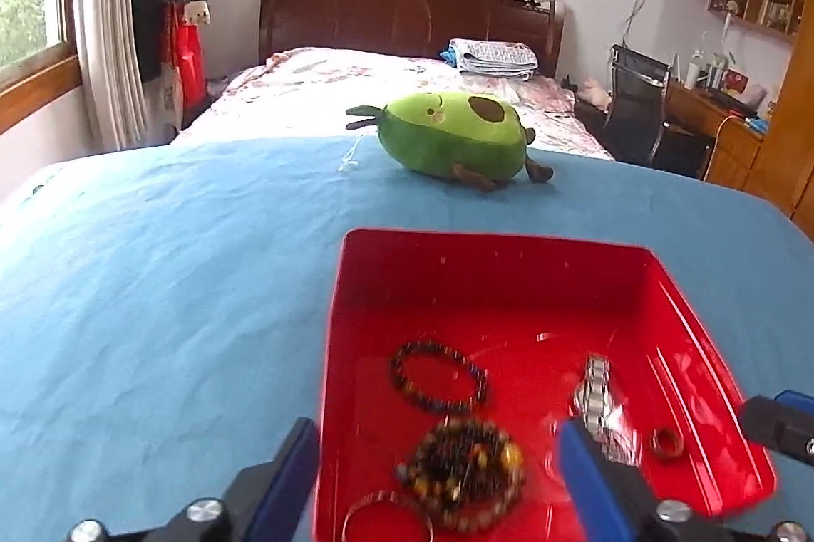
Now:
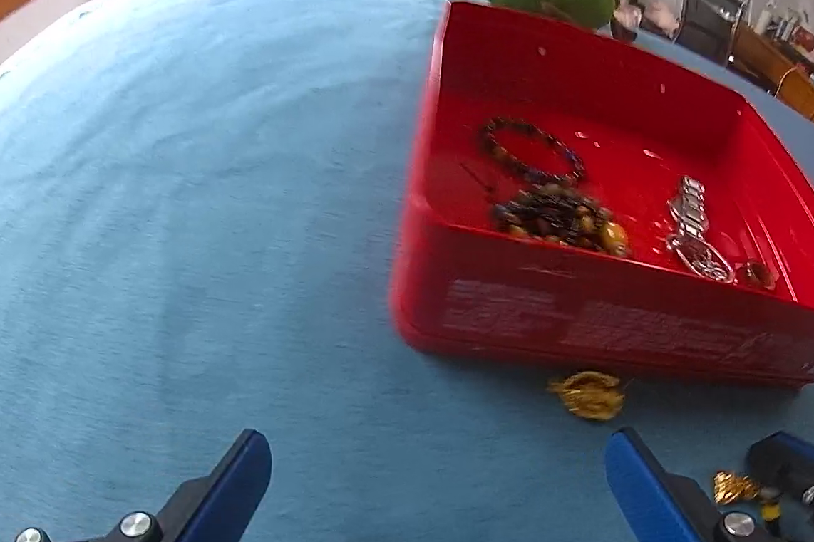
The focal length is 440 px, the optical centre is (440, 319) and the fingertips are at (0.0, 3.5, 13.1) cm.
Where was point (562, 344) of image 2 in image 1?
out of view
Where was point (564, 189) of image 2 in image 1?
[465, 421]
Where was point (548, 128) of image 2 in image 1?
[454, 341]
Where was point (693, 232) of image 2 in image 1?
[594, 421]
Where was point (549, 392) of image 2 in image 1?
out of view
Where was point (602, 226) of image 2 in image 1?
[500, 452]
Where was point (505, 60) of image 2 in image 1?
[408, 276]
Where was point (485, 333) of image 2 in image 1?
out of view
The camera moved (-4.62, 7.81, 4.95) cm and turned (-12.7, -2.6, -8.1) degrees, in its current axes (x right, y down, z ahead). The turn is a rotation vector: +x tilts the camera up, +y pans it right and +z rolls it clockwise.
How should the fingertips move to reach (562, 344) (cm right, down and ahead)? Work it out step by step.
In image 1: out of view, so can't triangulate
Estimated depth ≈ 16.8 cm
Right of the camera = (x - centre x) · depth / focal length = (562 - 440) · 16.8 / 440 = 4.7 cm
Down from the camera = (y - centre y) · depth / focal length = (344 - 319) · 16.8 / 440 = 1.0 cm
From the fingertips = (right, down, depth) - fingertips = (4.7, 1.0, 16.8) - (0.0, 3.5, 13.1) = (4.7, -2.5, 3.7) cm
If I closed now, would that point be between the fingertips? no
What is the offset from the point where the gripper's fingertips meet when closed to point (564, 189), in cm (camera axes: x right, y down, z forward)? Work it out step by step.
In image 1: (465, 421)
Lens distortion: too large to triangulate
Estimated depth ≈ 23.3 cm
Right of the camera ≈ 7.0 cm
Down from the camera ≈ -7.3 cm
From the fingertips = (right, down, depth) - fingertips = (7.0, -7.3, 23.3) - (0.0, 3.5, 13.1) = (7.0, -10.8, 10.2) cm
If I closed now, would that point be between the fingertips? no
